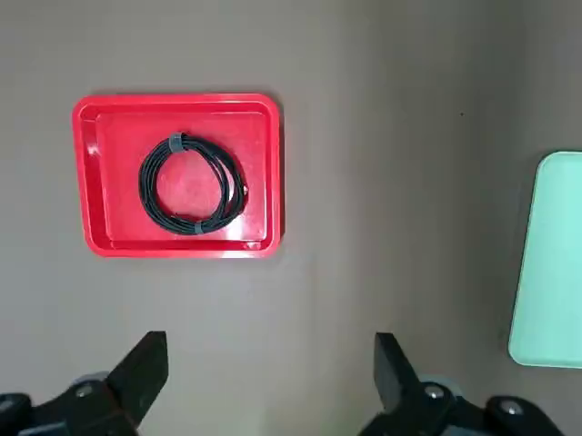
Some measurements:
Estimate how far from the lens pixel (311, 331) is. 0.642 meters.
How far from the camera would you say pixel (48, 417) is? 0.094 meters.
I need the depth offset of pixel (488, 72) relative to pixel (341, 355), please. -0.089 meters.
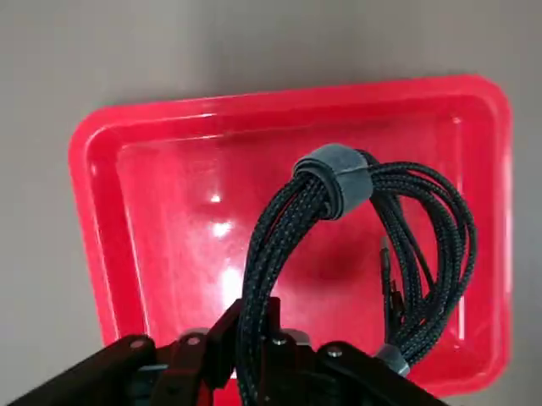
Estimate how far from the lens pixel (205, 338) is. 0.109 meters.
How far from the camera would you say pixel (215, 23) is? 0.252 meters.
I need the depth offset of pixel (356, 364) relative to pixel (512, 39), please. -0.172 meters.
